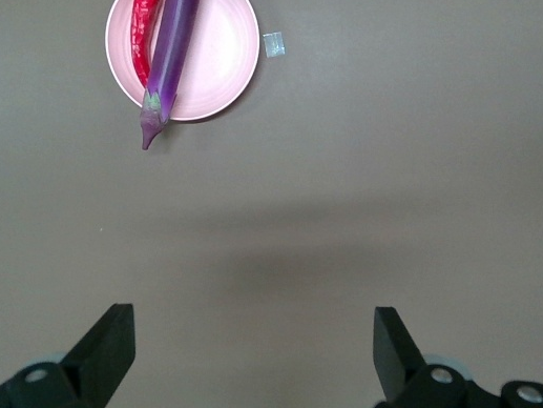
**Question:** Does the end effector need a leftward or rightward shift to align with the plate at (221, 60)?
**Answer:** Left

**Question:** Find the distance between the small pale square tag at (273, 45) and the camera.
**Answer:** 53.1cm

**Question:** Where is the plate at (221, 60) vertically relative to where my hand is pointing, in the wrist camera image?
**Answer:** Up by 15.9cm

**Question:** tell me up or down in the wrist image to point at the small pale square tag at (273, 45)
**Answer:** Up

